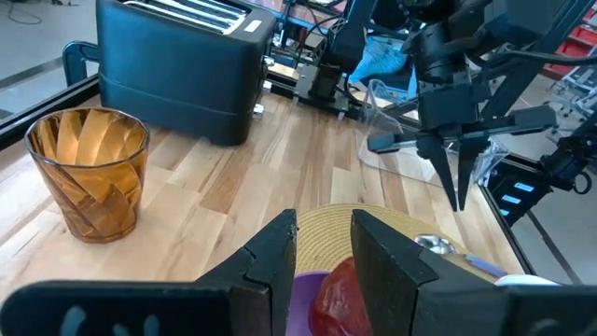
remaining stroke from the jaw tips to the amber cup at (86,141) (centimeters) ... 19.4
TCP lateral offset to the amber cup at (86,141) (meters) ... left 0.225
